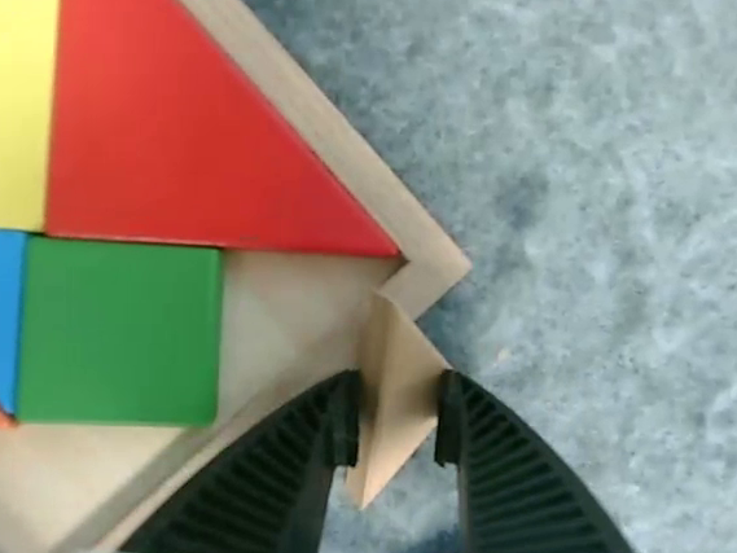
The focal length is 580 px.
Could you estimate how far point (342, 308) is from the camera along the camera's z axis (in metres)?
0.120

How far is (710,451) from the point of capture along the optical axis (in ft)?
0.435

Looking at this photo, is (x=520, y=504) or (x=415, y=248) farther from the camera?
(x=415, y=248)

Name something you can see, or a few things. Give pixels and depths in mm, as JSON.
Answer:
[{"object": "green square", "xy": [119, 328], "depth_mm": 114}, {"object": "tan triangle", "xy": [393, 346], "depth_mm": 113}, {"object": "tray", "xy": [308, 114], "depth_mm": 120}]

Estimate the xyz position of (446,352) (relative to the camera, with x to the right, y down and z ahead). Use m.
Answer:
(0.017, 0.017, 0.129)

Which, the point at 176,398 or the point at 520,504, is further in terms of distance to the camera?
the point at 176,398

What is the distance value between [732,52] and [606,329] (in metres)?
0.073

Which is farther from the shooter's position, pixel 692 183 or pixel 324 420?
pixel 692 183

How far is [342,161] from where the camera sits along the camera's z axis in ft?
0.394

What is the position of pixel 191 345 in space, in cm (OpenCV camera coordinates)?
(-3.4, 1.3, 11.5)

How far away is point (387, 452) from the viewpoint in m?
0.117

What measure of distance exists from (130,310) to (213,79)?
0.157 feet

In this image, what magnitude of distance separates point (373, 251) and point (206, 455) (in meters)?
0.053

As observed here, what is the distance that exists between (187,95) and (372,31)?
0.140 feet

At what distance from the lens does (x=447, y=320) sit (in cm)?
12.9

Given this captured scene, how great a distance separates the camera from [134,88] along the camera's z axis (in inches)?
4.57

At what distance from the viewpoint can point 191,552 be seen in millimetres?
79

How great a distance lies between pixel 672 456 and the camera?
0.433 ft
